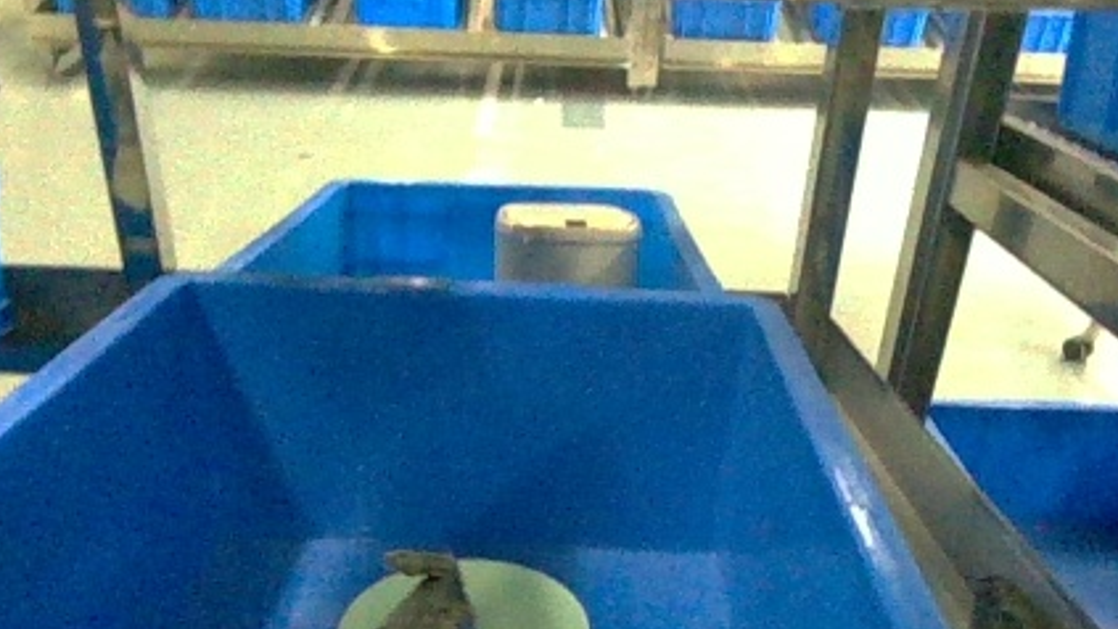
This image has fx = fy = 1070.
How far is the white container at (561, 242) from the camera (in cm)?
93.5
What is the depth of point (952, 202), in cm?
94.2
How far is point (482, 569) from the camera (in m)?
0.56
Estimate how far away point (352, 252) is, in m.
1.00
